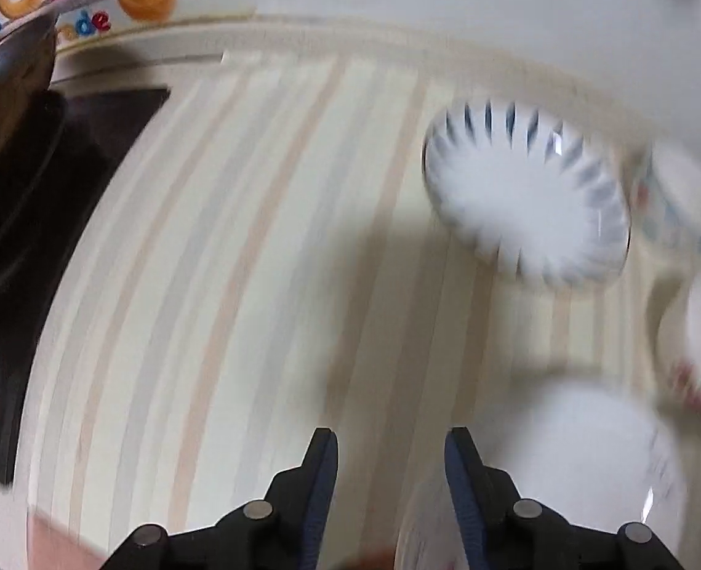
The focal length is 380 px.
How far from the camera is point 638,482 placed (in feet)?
0.561

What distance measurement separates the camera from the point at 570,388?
0.184 m

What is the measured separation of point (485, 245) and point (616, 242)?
13.8cm

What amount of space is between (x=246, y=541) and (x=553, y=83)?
1.358 feet

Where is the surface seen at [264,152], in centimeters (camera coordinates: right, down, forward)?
(-7.2, -11.0, 29.3)

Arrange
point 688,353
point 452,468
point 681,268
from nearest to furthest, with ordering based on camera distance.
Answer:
point 452,468 → point 688,353 → point 681,268

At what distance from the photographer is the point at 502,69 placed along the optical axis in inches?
11.98

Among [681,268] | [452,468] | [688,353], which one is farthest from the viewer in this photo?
[681,268]

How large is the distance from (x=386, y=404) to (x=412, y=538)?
8.5cm

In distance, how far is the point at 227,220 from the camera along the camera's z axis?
26.7 cm

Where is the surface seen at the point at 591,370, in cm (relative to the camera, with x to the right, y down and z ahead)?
(17.7, 5.8, 23.0)

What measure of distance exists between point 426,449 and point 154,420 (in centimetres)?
17.6

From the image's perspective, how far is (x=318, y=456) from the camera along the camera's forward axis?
95 mm

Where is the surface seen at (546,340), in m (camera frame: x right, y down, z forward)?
(0.138, 0.037, 0.238)

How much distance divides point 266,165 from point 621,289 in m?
0.311

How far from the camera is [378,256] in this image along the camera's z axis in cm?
25.8

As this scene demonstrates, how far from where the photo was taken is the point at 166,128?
308mm

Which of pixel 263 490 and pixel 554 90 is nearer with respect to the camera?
pixel 263 490

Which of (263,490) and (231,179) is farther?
(231,179)

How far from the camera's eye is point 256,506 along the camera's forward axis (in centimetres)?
7.2

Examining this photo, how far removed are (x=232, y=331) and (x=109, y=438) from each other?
0.389 ft

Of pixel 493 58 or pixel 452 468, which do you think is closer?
pixel 452 468

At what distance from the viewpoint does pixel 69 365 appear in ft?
0.724
